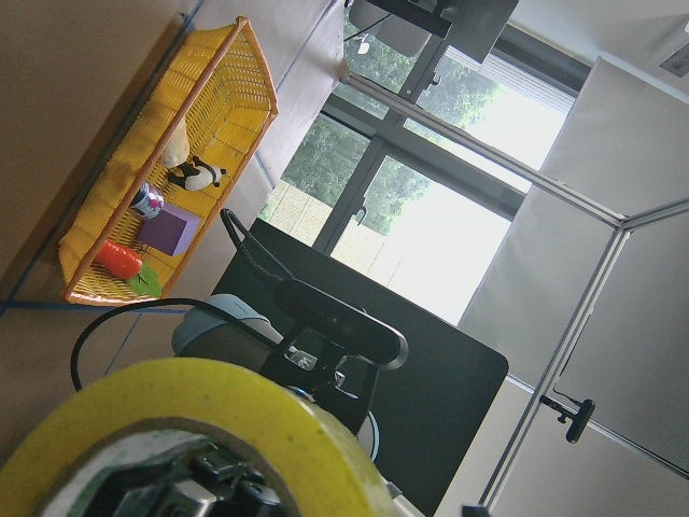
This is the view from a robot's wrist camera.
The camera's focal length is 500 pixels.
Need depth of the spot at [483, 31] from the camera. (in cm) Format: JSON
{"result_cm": 124.1}

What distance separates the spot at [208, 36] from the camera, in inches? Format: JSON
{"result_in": 24.3}

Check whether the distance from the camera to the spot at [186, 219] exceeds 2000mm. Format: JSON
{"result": false}

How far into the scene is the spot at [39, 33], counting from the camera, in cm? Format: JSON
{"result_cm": 42.3}

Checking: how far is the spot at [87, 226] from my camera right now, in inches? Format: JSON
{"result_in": 23.0}

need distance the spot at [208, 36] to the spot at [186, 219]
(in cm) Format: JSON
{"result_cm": 27.1}

